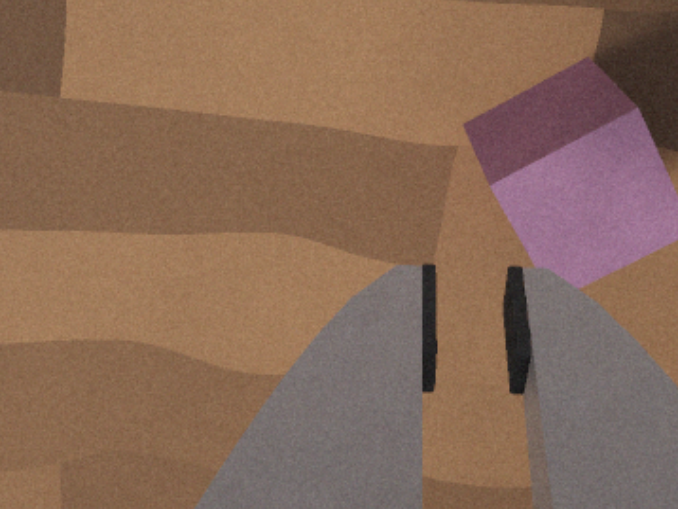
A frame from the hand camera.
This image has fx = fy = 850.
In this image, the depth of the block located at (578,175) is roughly 20.9 centimeters.
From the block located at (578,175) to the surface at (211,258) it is 11.5 centimeters.
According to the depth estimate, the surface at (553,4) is 22.7 centimeters from the camera.
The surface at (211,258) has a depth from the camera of 26.4 centimeters.
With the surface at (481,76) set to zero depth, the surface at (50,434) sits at 6.0 centimeters.
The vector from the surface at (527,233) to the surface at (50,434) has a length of 17.7 centimeters.
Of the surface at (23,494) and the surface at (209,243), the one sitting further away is the surface at (23,494).
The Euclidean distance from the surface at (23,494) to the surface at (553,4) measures 24.0 centimeters.
